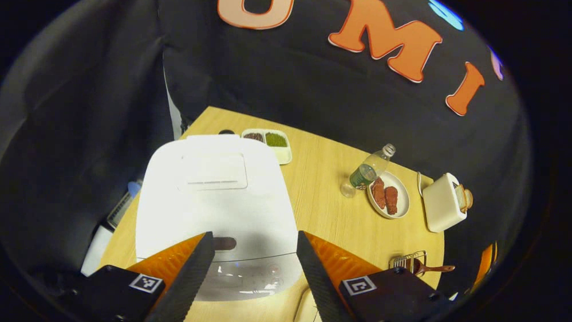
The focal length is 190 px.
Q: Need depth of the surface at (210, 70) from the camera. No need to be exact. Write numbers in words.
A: twenty-six inches
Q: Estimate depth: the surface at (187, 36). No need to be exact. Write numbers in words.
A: twenty inches
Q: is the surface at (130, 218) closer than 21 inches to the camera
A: yes
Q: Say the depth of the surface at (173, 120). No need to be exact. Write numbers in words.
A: thirty-seven inches
